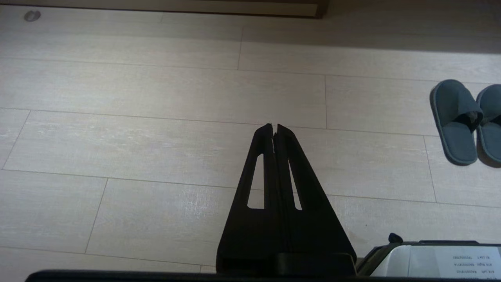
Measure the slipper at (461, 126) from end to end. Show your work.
Real size ≈ 26.0 cm
Opposite edges: (448, 80), (472, 163)
Size in the image = √((472 − 448)² + (163 − 80)²) = 86 px
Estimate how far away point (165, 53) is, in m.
0.877
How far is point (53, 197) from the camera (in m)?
0.695
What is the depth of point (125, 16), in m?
0.947
